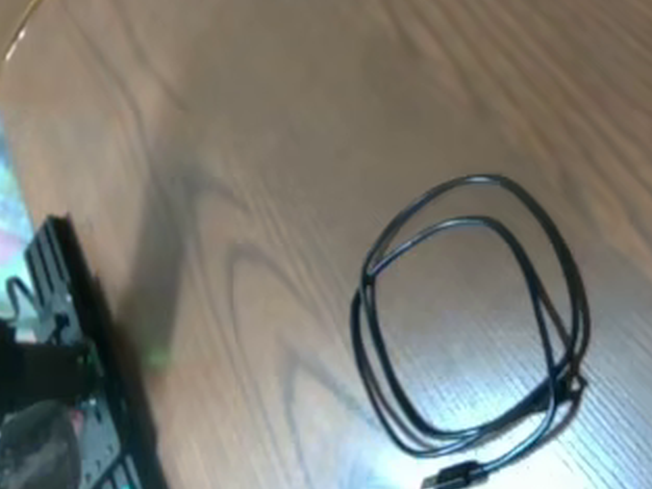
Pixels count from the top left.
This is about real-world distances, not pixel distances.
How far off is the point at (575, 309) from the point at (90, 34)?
Estimated: 26.6 in.

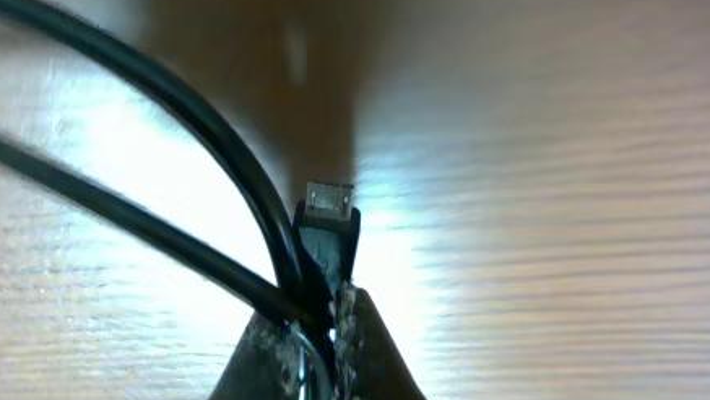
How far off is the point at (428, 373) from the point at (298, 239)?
Estimated: 2.5 in.

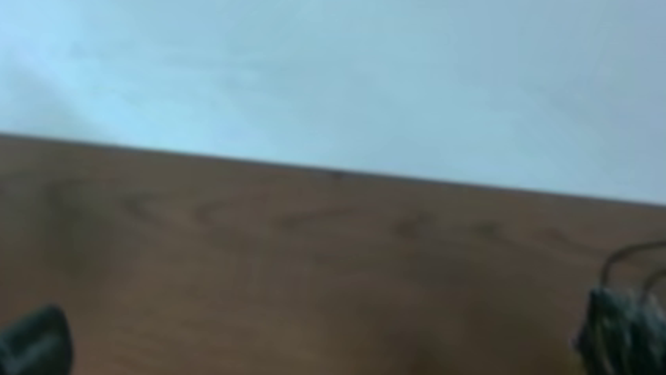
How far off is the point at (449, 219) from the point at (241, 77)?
Estimated: 11.8 in.

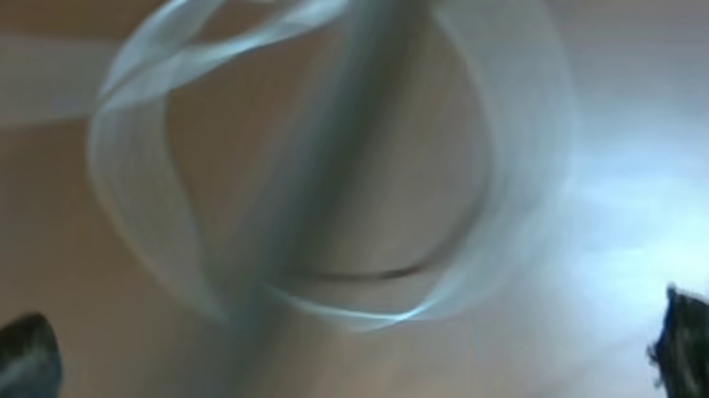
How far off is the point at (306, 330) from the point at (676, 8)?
Estimated: 6.6 in.

